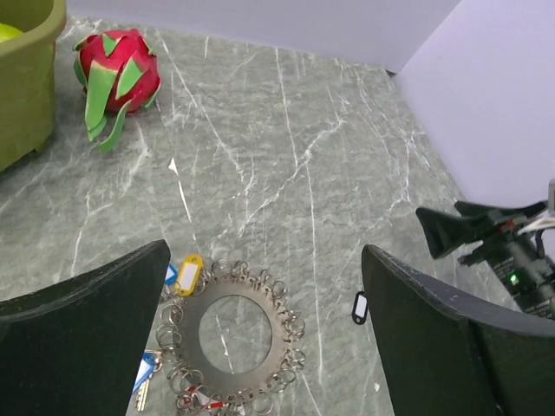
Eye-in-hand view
Is the red tag at pixel x=204, y=400 out past 0.2 metres from the camera?
Yes

Estimate how far from the lens the yellow tag at pixel x=188, y=274 is. No need to be exact.
0.38 metres

How much further from the camera does the surface at x=374, y=93 appear to be than the blue tag at pixel x=146, y=373? No need to be exact.
0.46 metres

Which sits closer to the camera, the surface at x=534, y=271 or the surface at x=186, y=122, in this frame?
The surface at x=534, y=271

Estimate how far from the lens the surface at x=27, y=383 is. No need to be exact.
0.07 metres

distance the yellow tag at pixel x=188, y=274 and the blue tag at pixel x=146, y=373
No need to be exact.
0.11 metres

